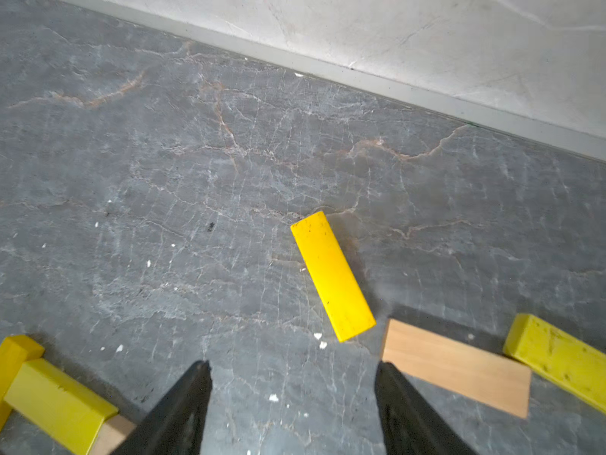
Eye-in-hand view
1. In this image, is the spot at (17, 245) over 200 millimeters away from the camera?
yep
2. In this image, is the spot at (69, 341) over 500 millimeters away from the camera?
nope
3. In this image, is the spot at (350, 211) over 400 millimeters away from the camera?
nope
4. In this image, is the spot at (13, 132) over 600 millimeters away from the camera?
nope
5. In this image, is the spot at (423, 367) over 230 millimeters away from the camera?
nope
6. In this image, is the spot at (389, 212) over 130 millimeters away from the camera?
yep
